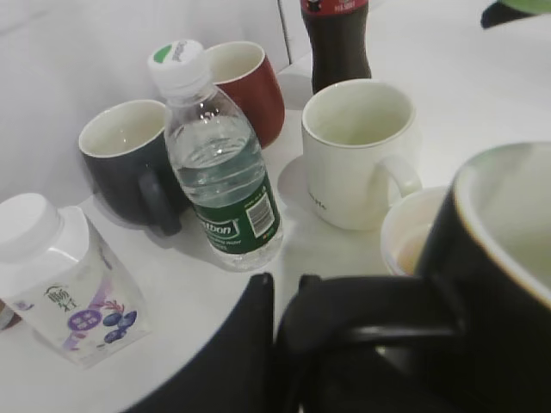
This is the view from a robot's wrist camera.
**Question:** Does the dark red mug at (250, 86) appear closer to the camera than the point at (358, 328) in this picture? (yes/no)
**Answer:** No.

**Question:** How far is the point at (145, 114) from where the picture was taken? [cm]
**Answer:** It's roughly 37.7 cm from the lens.

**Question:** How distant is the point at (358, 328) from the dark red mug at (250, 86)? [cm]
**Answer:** Close to 33.6 cm.

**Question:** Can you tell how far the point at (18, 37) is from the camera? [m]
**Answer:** Roughly 0.334 m from the viewpoint.

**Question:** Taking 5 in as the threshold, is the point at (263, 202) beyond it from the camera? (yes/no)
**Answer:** Yes.

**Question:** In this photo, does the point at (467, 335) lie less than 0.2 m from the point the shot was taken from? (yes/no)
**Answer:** Yes.

